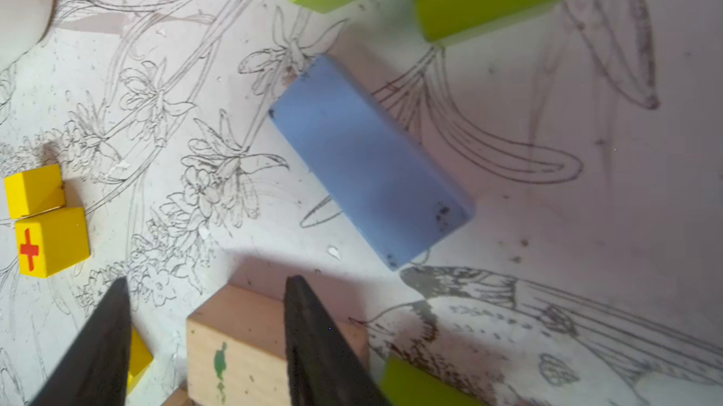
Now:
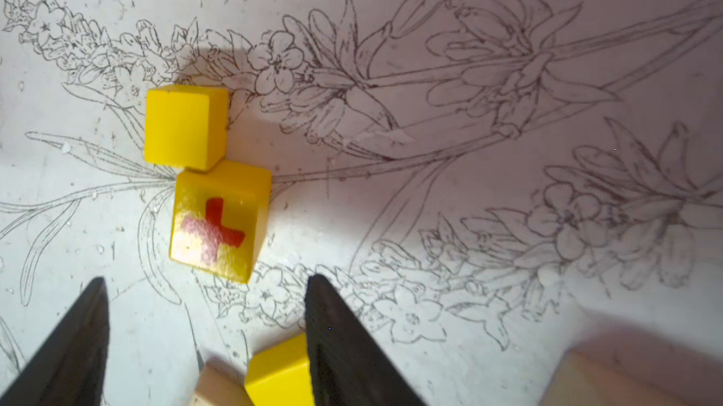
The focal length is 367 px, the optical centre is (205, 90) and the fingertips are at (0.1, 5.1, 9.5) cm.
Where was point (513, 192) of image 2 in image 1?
[174, 181]
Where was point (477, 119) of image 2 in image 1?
[148, 141]
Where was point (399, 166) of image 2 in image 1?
[128, 183]
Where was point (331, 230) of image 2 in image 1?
[114, 237]
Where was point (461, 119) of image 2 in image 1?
[142, 143]
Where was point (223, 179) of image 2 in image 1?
[36, 217]
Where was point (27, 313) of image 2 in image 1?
[15, 345]
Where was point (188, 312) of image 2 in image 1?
[74, 319]
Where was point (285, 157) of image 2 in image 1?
[87, 196]
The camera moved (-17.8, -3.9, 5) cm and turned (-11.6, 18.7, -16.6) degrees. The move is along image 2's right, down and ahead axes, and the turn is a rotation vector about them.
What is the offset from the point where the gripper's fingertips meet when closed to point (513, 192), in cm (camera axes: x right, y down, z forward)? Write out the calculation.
Same point in image 1: (174, 181)
Lens distortion: small
With the camera's turn undone = (174, 181) rotated by (11.6, -18.7, 16.6) degrees = (33, 79)
Shift in x = 33 - 513 = -480 px
Pixels from centre = 33 - 205 = -172 px
Depth = (focal length × move right - pixels from centre × move ahead) / shift = (367 × (-17.8) - (-172) × 5) / (-480) = (-6532.6 - (-860)) / (-480) = -5672.6 / (-480) = 11.8 cm
Right of the camera ≈ 9.9 cm
Down from the camera ≈ 3.1 cm
From the fingertips = (right, down, depth) - fingertips = (9.9, 3.1, 11.8) - (0.1, 5.1, 9.5) = (9.8, -2.0, 2.3) cm
Is that point where the fingertips would close? no
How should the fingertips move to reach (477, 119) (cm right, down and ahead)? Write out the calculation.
Same point in image 1: (148, 141)
Lens distortion: small
With the camera's turn undone = (148, 141) rotated by (11.6, -18.7, 16.6) degrees = (13, 29)
Shift in x = 13 - 477 = -464 px
Pixels from centre = 13 - 205 = -192 px
Depth = (focal length × move right - pixels from centre × move ahead) / shift = (367 × (-17.8) - (-192) × 5) / (-464) = (-6532.6 - (-960)) / (-464) = -5572.6 / (-464) = 12.0 cm
Right of the camera = (x - centre x) × depth / focal length = (477 - 205) × 12.0 / 367 = 8.9 cm
Down from the camera = (y - centre y) × depth / focal length = (119 - 90) × 12.0 / 367 = 0.9 cm
From the fingertips = (right, down, depth) - fingertips = (8.9, 0.9, 12.0) - (0.1, 5.1, 9.5) = (8.8, -4.2, 2.5) cm
Is that point where the fingertips would close? no
